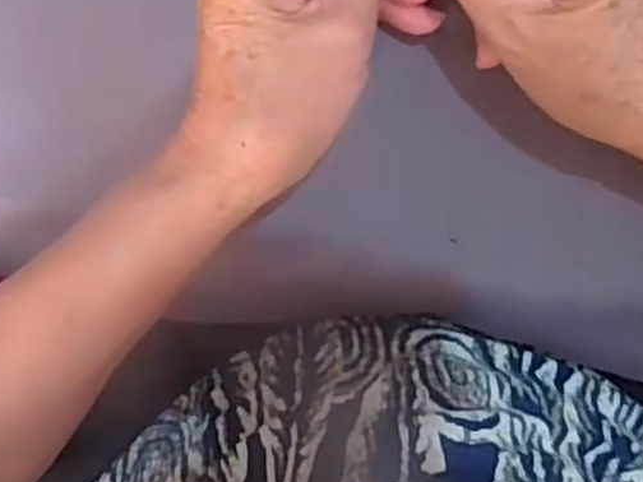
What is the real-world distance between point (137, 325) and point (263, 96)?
93 mm

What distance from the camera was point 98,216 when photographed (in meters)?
0.265

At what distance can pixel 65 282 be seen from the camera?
0.264 metres

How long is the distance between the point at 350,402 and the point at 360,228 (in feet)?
0.214

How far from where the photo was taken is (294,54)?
24.4cm

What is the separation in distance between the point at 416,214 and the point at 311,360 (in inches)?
3.14

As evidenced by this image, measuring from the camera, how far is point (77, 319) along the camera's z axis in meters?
0.266

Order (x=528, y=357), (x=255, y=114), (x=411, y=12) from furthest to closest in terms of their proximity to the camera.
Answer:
(x=528, y=357) > (x=411, y=12) > (x=255, y=114)

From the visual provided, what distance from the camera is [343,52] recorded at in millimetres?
249

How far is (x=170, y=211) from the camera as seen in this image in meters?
0.259

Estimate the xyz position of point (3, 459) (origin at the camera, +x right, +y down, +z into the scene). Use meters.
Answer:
(-0.108, 0.072, 0.275)

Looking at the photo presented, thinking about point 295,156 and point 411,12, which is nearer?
point 295,156

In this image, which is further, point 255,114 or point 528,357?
point 528,357

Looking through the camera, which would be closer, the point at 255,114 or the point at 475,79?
the point at 255,114

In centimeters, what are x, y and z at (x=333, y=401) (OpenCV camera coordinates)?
(0.4, 5.9, 31.9)

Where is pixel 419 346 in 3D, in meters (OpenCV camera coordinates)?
(0.039, 0.041, 0.339)

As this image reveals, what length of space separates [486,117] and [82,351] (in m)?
0.170

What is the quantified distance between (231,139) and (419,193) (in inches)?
3.59

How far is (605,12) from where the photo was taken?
0.753 ft

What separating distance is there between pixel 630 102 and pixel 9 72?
244 millimetres

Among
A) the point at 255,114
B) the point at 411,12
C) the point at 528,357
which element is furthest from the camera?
the point at 528,357

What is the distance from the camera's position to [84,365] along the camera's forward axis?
10.83 inches

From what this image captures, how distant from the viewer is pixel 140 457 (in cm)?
36.0
